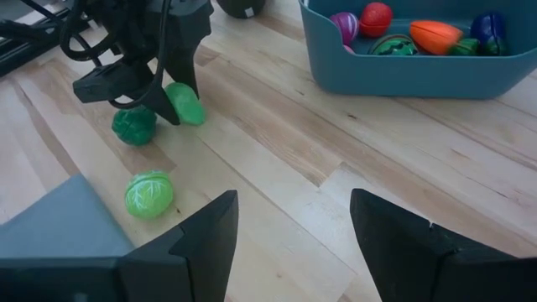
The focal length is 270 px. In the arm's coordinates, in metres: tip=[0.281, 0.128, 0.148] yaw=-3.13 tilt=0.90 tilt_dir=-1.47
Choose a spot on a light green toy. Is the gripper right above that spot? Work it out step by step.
Light green toy: at (149, 189)
Spot straight below the gripper: (299, 264)
Error right in the picture ≈ -0.145 m
Error up in the picture ≈ 0.067 m
Picture right, in the arm's axes = (cos(yaw), sin(yaw)) = (cos(-3.13), sin(-3.13)) = (-1.000, -0.012)
Picture up, in the arm's axes = (-sin(yaw), cos(yaw)) = (0.012, -1.000)
Move = error right × picture right + error up × picture up = -0.145 × (-1.000, -0.012) + 0.067 × (0.012, -1.000) = (0.146, -0.065) m
Target = tip + move = (0.281, 0.128) + (0.146, -0.065) = (0.427, 0.063) m
Length of the move = √(0.146² + (-0.065)²) = 0.160 m
Lined up (within 0.02 m)? 0.160 ≥ 0.02, so no
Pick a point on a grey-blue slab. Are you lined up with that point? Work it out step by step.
Grey-blue slab: at (65, 226)
Spot straight below the gripper: (299, 264)
Error right in the picture ≈ -0.248 m
Error up in the picture ≈ 0.038 m
Picture right, in the arm's axes = (cos(yaw), sin(yaw)) = (cos(-3.13), sin(-3.13)) = (-1.000, -0.012)
Picture up, in the arm's axes = (-sin(yaw), cos(yaw)) = (0.012, -1.000)
Move = error right × picture right + error up × picture up = -0.248 × (-1.000, -0.012) + 0.038 × (0.012, -1.000) = (0.248, -0.035) m
Target = tip + move = (0.281, 0.128) + (0.248, -0.035) = (0.529, 0.093) m
Length of the move = √(0.248² + (-0.035)²) = 0.250 m
Lined up (within 0.02 m)? 0.250 ≥ 0.02, so no
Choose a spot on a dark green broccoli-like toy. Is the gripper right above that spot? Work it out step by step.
Dark green broccoli-like toy: at (135, 121)
Spot straight below the gripper: (299, 264)
Error right in the picture ≈ -0.189 m
Error up in the picture ≈ 0.159 m
Picture right, in the arm's axes = (cos(yaw), sin(yaw)) = (cos(-3.13), sin(-3.13)) = (-1.000, -0.012)
Picture up, in the arm's axes = (-sin(yaw), cos(yaw)) = (0.012, -1.000)
Move = error right × picture right + error up × picture up = -0.189 × (-1.000, -0.012) + 0.159 × (0.012, -1.000) = (0.191, -0.157) m
Target = tip + move = (0.281, 0.128) + (0.191, -0.157) = (0.472, -0.029) m
Length of the move = √(0.191² + (-0.157)²) = 0.247 m
Lined up (within 0.02 m)? 0.247 ≥ 0.02, so no
